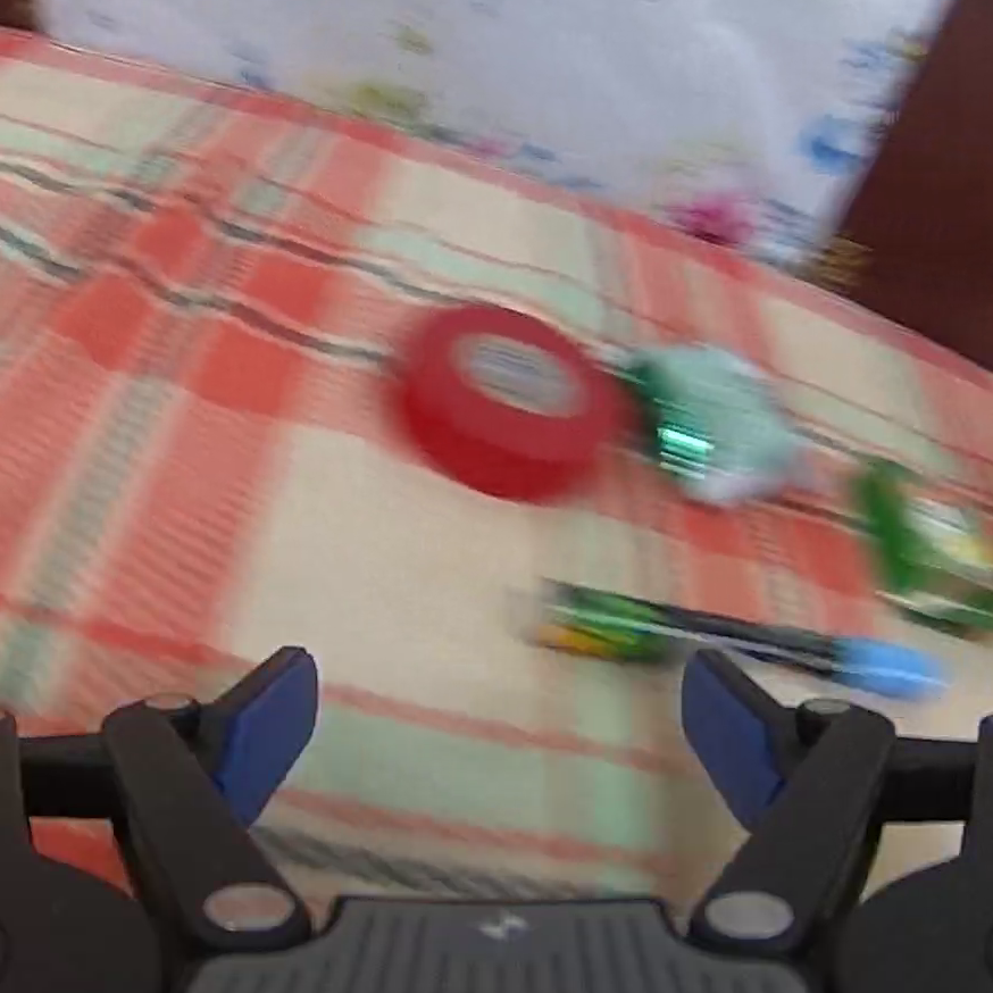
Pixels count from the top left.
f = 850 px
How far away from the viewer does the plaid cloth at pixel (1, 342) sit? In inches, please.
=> Estimated at 7.8 in.
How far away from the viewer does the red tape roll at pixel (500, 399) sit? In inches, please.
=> Estimated at 9.6 in.
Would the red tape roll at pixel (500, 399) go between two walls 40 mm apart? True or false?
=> False
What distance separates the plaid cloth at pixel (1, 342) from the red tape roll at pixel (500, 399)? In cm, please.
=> It's about 14.3 cm.
